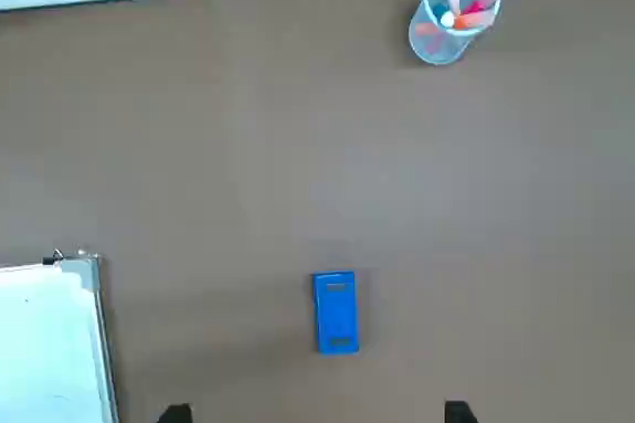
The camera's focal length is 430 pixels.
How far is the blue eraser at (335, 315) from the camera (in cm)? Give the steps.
True size: about 11.0 cm
Edges: (334, 271), (337, 353)
Size in the image = sqrt((337 - 334)^2 + (353 - 271)^2) = 82 px
Depth = focal length * true size / size in the image = 430 * 11.0 / 82 = 57.7 cm
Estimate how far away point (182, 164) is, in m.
0.577
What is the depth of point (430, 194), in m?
0.590
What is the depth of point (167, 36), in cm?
56.7
